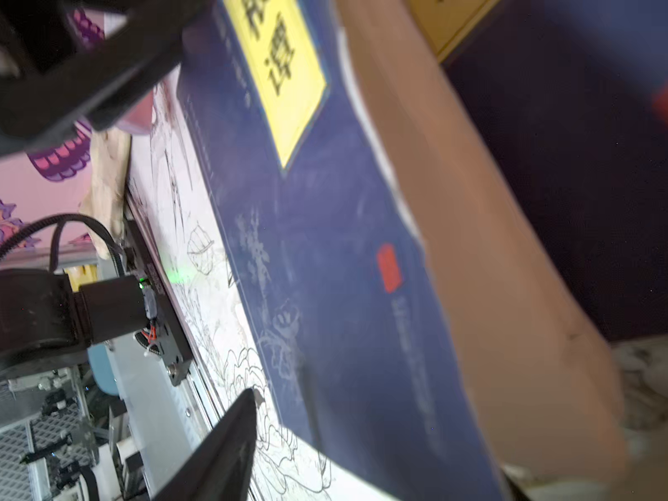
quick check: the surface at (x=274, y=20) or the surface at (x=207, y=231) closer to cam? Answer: the surface at (x=274, y=20)
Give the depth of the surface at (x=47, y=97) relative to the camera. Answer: 83 mm
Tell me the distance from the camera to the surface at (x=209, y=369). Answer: 273 mm
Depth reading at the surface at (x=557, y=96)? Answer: 62 mm
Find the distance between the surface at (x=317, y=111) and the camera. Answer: 63 mm
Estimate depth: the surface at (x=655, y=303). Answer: 62 mm
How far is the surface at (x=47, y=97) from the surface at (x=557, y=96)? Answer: 137 mm
